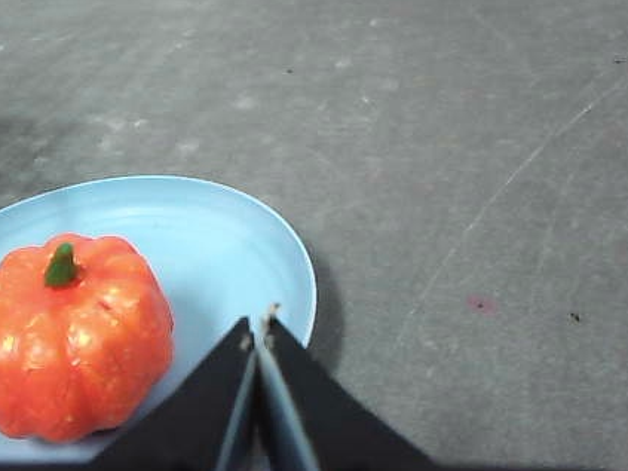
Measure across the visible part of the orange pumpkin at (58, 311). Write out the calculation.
Real size ≈ 7.4 cm
Opposite edges: (37, 247), (97, 429)
Size in pixels = √((97 − 37)² + (429 − 247)²) = 192 px
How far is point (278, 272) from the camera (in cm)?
30.6
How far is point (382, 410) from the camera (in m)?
0.253
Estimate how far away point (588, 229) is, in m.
0.318
